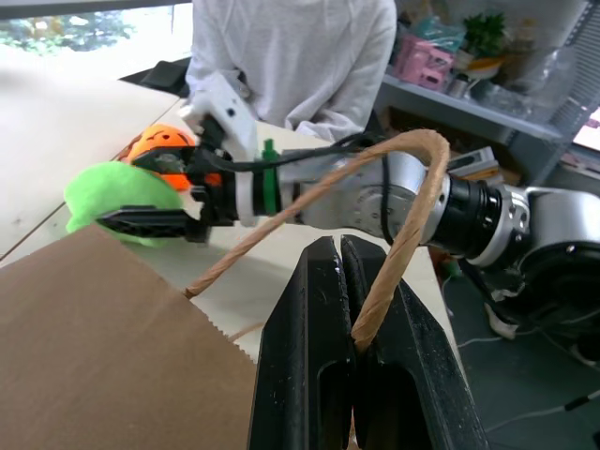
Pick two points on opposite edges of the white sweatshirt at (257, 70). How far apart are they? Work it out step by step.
Real size ≈ 47.1 cm
Edges: (188, 70), (383, 70)
Size in the image = 383 − 188 = 195 px
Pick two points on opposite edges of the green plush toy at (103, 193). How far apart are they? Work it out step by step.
Real size ≈ 8.4 cm
Edges: (65, 202), (162, 180)
Size in the image = √((162 − 65)² + (202 − 180)²) = 99 px
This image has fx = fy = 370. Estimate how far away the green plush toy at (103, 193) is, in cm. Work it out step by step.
Distance = focal length × real size / size in the image = 370 × 8.4 / 99 = 31.4 cm
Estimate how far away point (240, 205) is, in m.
0.30
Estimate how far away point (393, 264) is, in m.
0.07
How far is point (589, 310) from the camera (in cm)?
26.4
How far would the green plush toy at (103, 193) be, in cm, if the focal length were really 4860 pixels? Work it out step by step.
Distance = focal length × real size / size in the image = 4860 × 8.4 / 99 = 412.4 cm
